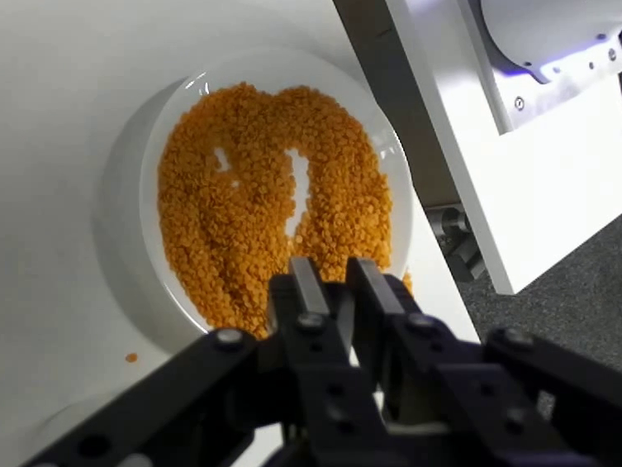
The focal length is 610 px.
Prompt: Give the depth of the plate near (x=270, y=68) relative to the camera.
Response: roughly 34.5 centimeters

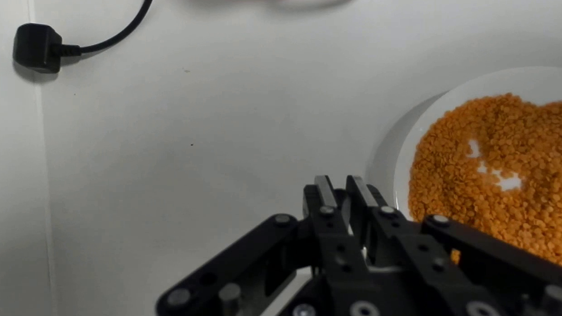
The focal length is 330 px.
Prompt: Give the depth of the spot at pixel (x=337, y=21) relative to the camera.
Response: roughly 30.6 centimeters

